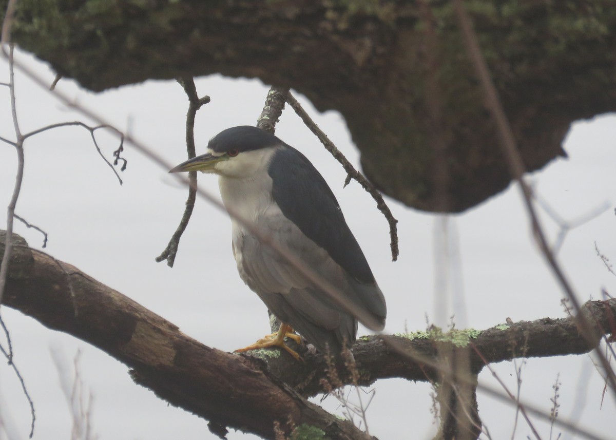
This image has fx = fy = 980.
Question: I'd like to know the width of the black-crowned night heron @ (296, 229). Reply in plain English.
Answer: To fit around the black-crowned night heron @ (296, 229), the fingers should spread 0.23 m.

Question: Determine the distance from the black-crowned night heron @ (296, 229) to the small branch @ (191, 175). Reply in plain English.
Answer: The actual distance between the black-crowned night heron @ (296, 229) and the small branch @ (191, 175) is close to 0.23 m.

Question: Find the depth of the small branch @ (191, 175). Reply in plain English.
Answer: The camera is separated from the small branch @ (191, 175) by 1.89 m.

